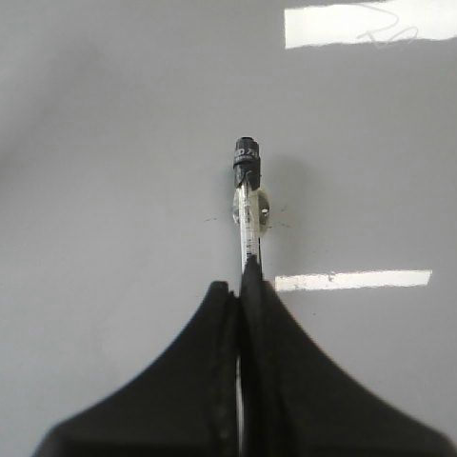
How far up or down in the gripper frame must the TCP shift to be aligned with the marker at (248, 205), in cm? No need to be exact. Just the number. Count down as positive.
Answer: 5
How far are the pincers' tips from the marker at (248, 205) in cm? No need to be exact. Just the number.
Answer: 24
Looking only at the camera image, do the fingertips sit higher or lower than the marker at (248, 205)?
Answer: lower
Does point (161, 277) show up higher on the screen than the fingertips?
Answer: yes
